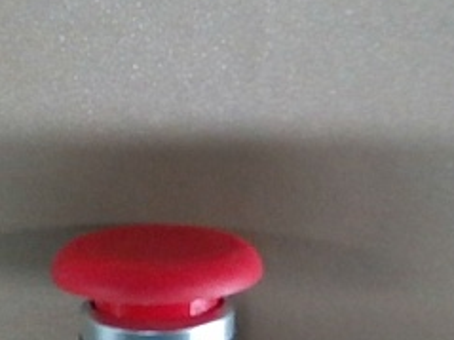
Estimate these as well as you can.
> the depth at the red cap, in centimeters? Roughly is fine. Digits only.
13
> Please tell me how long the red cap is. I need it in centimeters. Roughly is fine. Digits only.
4
